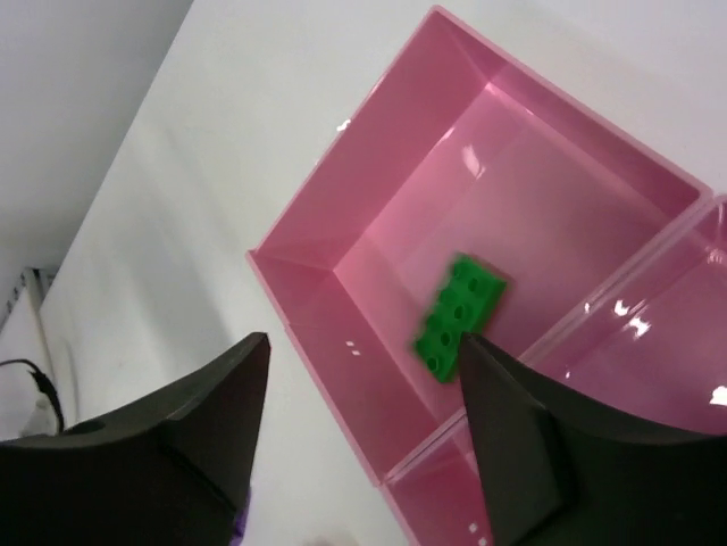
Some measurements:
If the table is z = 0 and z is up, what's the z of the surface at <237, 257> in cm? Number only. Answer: 0.0
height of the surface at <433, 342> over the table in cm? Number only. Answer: 1.6
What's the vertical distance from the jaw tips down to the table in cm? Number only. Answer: 11.9
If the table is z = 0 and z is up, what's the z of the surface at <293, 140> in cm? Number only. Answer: 0.0
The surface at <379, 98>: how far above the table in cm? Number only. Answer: 6.4
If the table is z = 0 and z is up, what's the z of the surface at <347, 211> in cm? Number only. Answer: 2.8
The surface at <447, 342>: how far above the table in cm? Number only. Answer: 1.5
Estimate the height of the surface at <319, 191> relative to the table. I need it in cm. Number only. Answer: 5.8
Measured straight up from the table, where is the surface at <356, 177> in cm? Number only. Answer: 4.1
